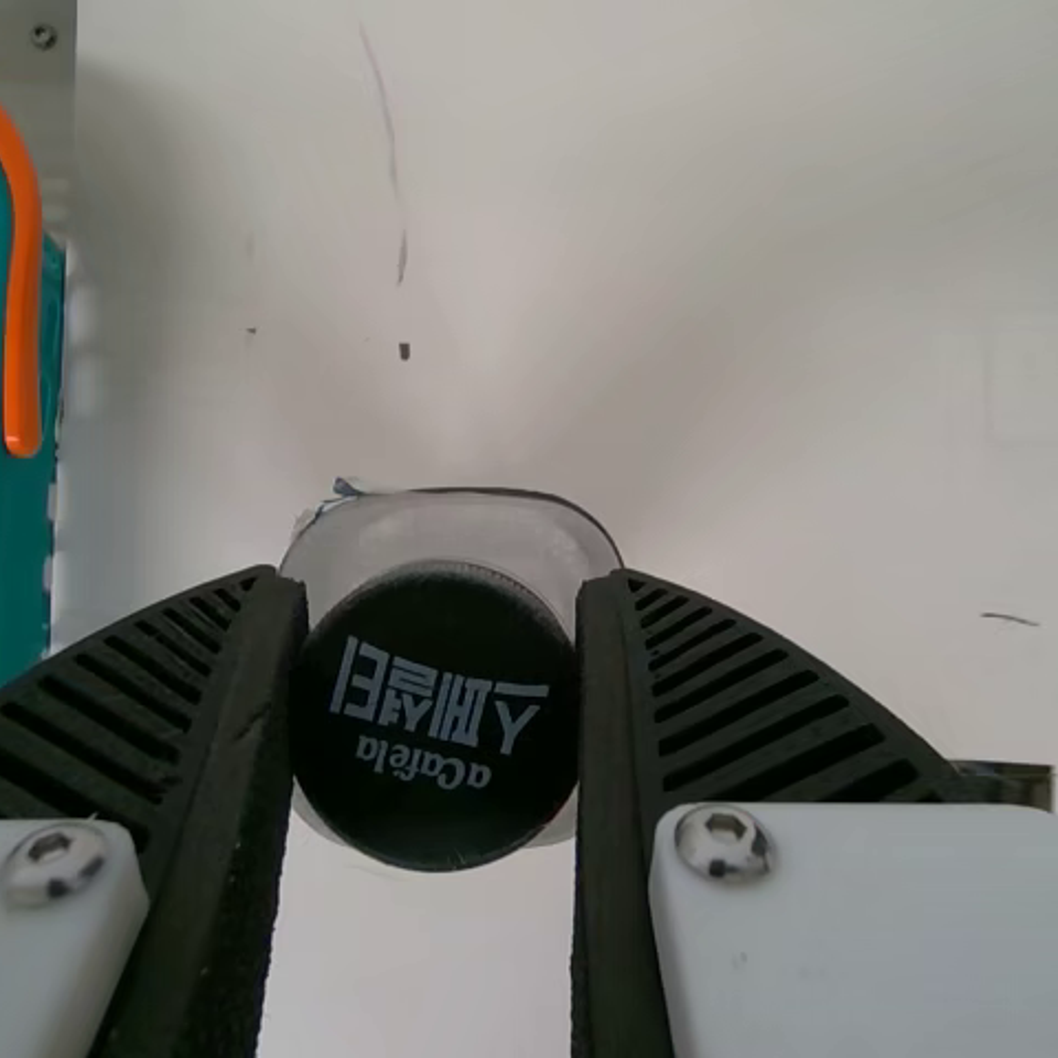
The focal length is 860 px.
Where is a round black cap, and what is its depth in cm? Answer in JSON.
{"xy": [435, 684], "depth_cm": 10.8}
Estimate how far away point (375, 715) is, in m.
0.11
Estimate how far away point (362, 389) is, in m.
0.33
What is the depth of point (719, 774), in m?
0.08
